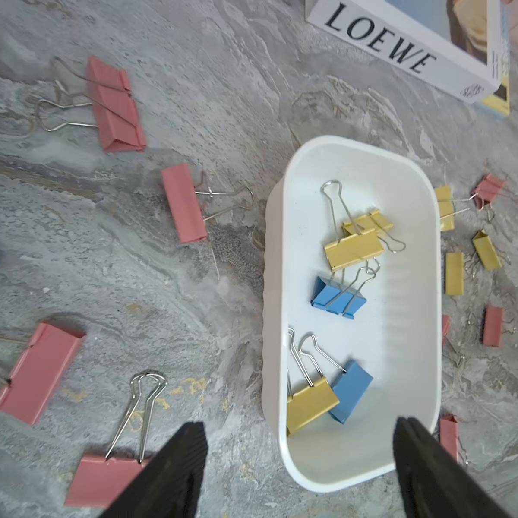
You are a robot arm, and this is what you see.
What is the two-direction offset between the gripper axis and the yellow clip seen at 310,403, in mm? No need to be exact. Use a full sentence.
The sideways and vertical offset from the gripper's axis to the yellow clip seen at 310,403 is 9 mm to the right and 128 mm down.

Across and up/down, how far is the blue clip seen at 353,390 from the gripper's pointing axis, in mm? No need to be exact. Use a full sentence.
The in-plane displacement from the gripper axis to the blue clip seen at 353,390 amounts to 51 mm to the right and 137 mm down.

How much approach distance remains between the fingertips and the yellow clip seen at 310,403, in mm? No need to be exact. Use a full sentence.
The approach depth from the fingertips to the yellow clip seen at 310,403 is about 114 mm.

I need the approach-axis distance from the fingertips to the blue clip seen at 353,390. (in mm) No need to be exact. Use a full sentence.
Along the gripper's pointing direction, the blue clip seen at 353,390 lies ahead of the fingertips by 135 mm.

